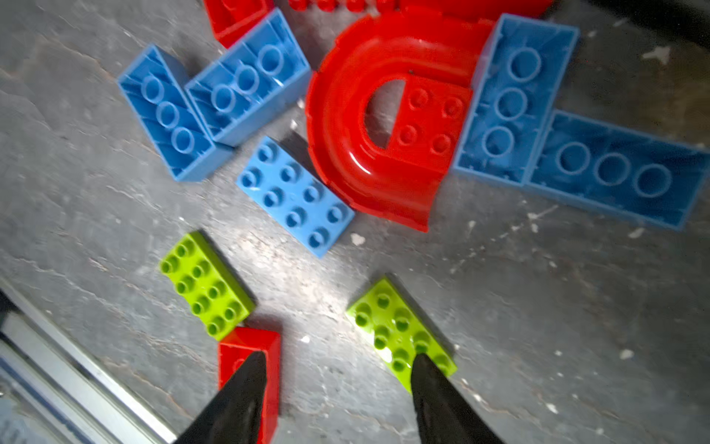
### How far apart are the fingertips and the stray red brick at pixel (250, 342)?
77 millimetres

### Compute the left/right, up/down and forward/back components of the move to the red arch at pixel (384, 127), in the hand frame.
right: 27 millimetres, up: 69 millimetres, forward: 88 millimetres

### how far till the fingertips are even with the lime-green brick at pixel (396, 330)
37 millimetres

### How far should you strafe to line up with the lime-green brick at pixel (396, 330)?
right: 33 millimetres

